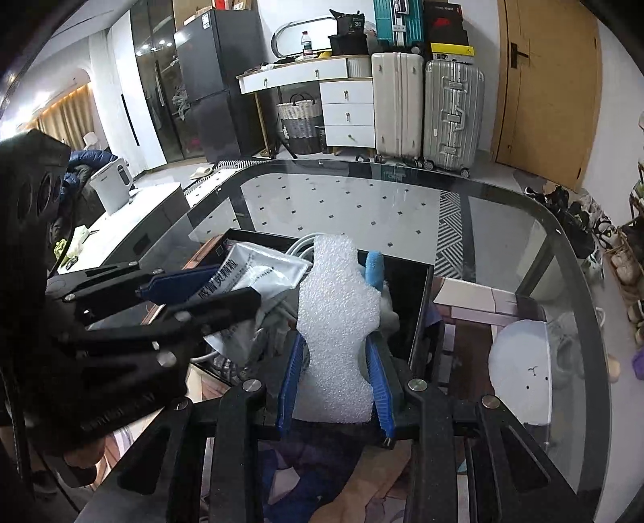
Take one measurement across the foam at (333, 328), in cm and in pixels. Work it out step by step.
Actual size ≈ 3.5 cm
Edges: (297, 326), (371, 331)
Apparent size = √((371 − 297)² + (331 − 326)²) = 74 px
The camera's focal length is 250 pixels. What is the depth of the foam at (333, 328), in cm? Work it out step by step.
Distance from the camera = focal length × actual size ÷ apparent size = 250 × 3.5 ÷ 74 = 11.8 cm
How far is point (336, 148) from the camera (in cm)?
158.5
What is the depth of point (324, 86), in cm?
120.9
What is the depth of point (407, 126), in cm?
123.4
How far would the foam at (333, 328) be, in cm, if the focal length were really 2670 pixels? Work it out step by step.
Distance from the camera = focal length × actual size ÷ apparent size = 2670 × 3.5 ÷ 74 = 126.3 cm
